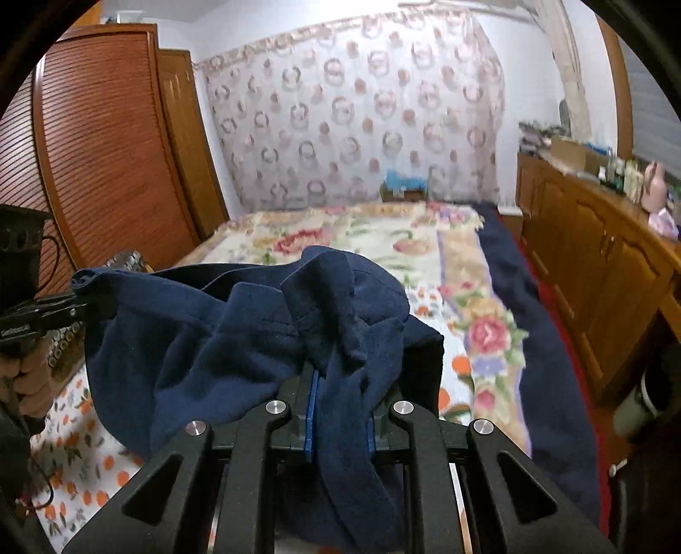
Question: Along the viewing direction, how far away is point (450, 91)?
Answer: 1.30 m

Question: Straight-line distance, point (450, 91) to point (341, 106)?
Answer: 0.78 m

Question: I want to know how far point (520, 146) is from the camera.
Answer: 1.37 m

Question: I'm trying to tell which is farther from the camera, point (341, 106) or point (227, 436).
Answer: point (341, 106)

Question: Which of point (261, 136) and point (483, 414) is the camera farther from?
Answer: point (261, 136)

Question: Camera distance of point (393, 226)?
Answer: 1.13 m

